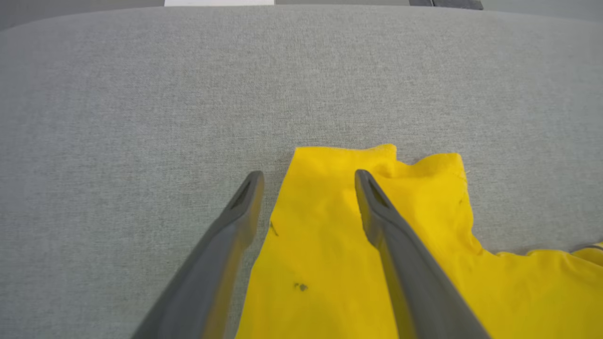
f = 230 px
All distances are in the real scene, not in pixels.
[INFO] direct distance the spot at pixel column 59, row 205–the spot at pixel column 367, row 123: 0.212 metres
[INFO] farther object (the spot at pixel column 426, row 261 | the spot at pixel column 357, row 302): the spot at pixel column 357, row 302
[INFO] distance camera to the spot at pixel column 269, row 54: 0.180 metres
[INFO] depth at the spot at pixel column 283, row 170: 0.154 metres
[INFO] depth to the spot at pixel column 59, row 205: 0.139 metres
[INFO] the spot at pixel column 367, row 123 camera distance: 0.168 metres
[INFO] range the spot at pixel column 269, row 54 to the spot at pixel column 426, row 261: 0.172 metres
